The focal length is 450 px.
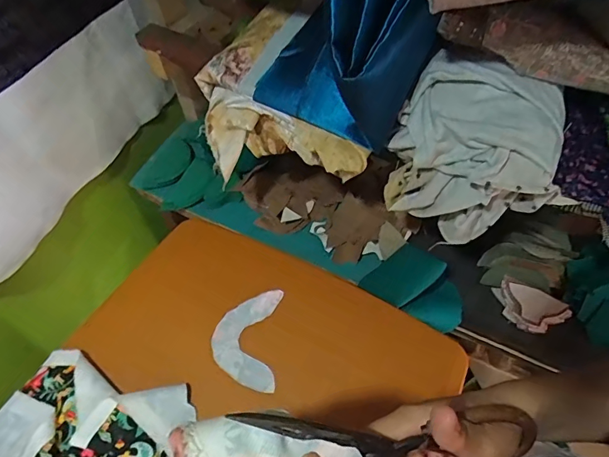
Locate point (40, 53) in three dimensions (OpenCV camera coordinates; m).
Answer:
(-0.382, -0.254, 0.674)

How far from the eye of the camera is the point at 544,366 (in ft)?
2.145

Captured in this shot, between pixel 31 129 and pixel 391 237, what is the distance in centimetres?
59.1

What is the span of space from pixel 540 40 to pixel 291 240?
47.5 cm

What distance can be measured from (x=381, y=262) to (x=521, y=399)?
18.27 inches

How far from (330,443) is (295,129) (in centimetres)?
40.9

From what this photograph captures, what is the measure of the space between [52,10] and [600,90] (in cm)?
73.1

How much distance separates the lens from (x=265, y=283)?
2.101 ft

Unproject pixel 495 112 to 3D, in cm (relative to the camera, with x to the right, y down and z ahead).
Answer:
(20.6, -12.5, 46.7)

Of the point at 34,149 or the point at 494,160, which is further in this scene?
the point at 34,149

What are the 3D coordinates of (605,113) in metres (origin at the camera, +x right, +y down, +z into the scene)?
(0.344, -0.131, 0.488)

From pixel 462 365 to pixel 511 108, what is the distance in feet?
1.033

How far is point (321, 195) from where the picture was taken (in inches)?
32.20

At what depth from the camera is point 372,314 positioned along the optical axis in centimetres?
59.4

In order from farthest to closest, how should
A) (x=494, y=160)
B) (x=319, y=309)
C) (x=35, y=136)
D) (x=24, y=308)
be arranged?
(x=24, y=308)
(x=35, y=136)
(x=319, y=309)
(x=494, y=160)

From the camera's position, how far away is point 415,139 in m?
0.515

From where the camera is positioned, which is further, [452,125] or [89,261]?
[89,261]

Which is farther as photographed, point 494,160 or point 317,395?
point 317,395

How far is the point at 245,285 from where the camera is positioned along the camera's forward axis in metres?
0.643

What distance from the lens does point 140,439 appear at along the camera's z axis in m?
0.518

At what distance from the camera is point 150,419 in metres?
0.527

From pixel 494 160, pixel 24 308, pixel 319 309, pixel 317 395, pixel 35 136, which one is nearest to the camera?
pixel 494 160

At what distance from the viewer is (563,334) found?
0.644 metres
